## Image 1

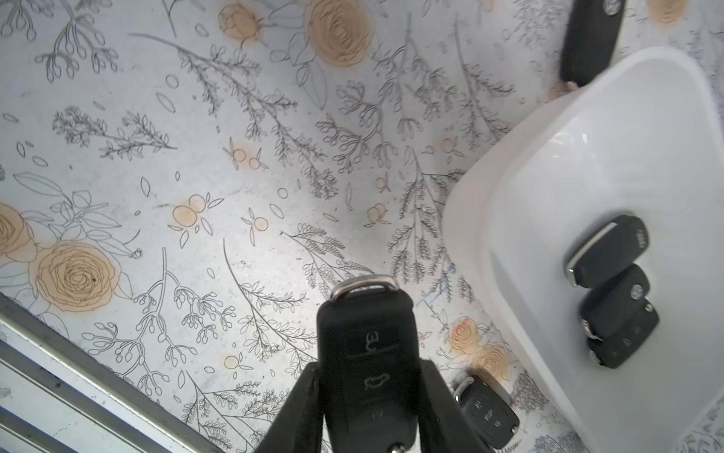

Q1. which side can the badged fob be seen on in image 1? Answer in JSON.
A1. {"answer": "right"}

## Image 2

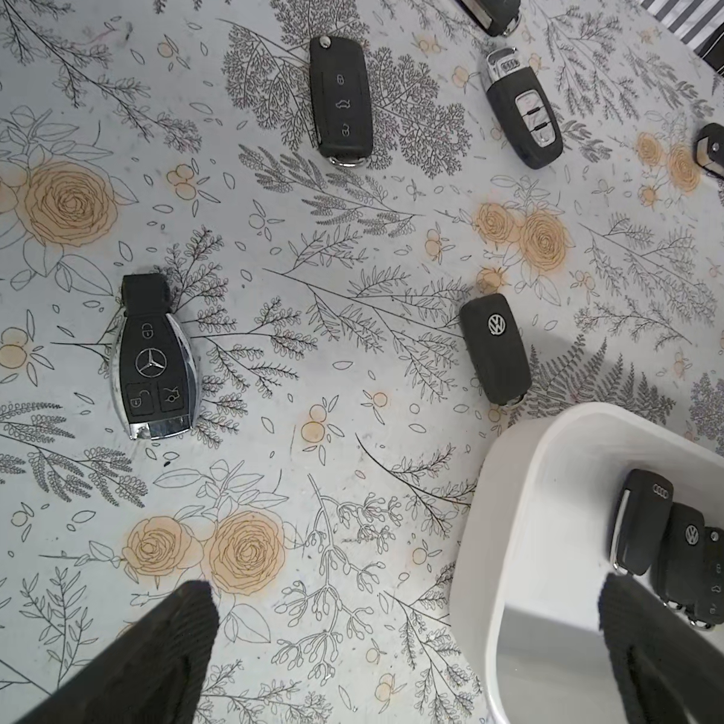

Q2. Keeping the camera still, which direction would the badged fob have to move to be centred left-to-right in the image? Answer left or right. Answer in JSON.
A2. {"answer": "left"}

